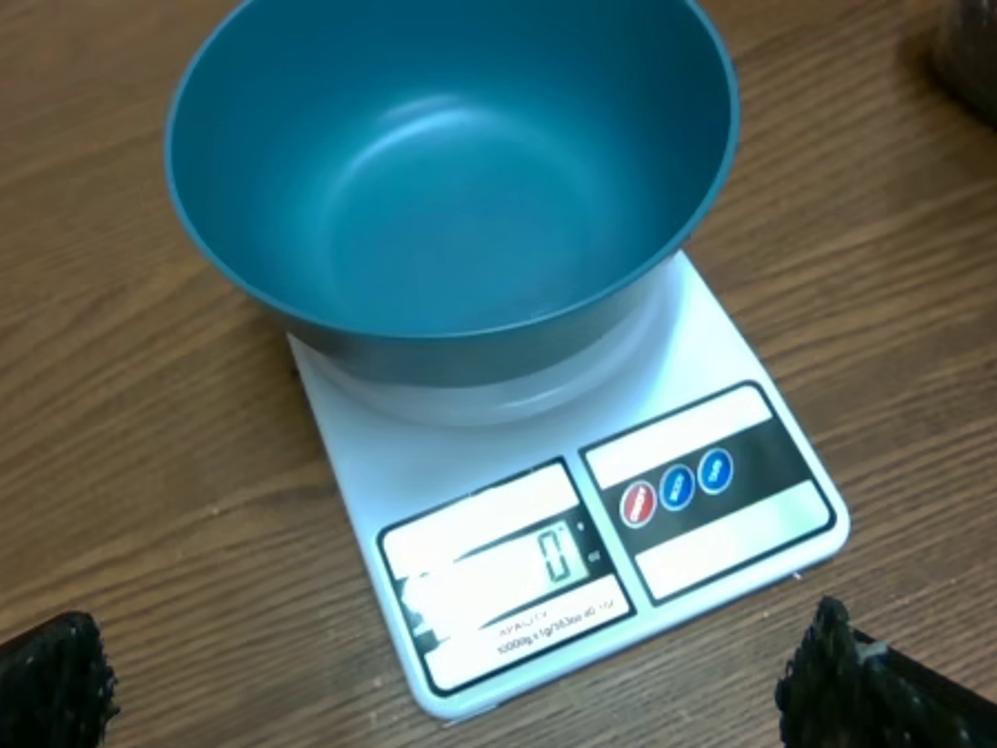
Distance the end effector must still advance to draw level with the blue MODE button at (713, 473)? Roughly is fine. 5in
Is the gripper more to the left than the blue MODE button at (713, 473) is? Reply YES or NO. YES
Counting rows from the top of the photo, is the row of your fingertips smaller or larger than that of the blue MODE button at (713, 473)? larger
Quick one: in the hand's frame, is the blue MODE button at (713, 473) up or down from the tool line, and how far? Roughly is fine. down by 2in
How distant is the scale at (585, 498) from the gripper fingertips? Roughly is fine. 6in
